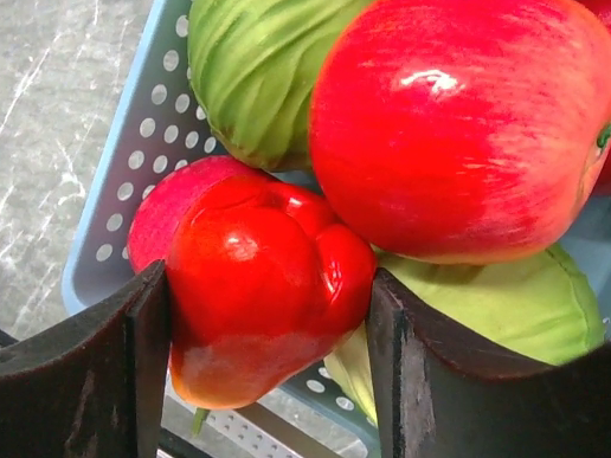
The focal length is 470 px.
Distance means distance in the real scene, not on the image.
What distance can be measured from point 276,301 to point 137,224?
100 mm

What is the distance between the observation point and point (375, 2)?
12.1 centimetres

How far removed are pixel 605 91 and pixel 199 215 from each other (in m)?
0.101

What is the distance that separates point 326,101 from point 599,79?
6.1cm

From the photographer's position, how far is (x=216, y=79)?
15.6 centimetres

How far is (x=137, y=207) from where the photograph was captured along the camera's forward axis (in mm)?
212

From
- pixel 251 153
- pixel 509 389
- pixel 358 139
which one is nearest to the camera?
pixel 509 389

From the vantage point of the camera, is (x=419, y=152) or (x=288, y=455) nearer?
(x=419, y=152)

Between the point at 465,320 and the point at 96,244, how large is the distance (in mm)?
153

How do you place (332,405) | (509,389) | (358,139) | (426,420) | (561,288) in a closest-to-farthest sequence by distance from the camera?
(509,389)
(426,420)
(358,139)
(561,288)
(332,405)

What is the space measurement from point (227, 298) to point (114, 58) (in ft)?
0.773

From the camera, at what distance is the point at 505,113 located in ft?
0.314

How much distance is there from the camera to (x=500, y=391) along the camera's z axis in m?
0.056

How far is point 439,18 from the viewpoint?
0.337 feet

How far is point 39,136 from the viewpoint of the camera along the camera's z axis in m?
0.311

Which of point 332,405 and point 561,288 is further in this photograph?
point 332,405

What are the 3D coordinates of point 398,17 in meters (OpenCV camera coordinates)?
(0.022, -0.050, 0.108)

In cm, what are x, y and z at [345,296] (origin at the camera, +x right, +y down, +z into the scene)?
(1.1, 1.8, 12.6)

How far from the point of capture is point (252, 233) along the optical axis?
0.387 feet

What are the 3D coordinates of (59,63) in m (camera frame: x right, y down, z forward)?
(-0.165, -0.111, 0.303)

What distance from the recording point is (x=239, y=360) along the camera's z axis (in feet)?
0.415

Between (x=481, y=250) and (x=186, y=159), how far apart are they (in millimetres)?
156

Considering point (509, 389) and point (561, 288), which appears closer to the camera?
point (509, 389)
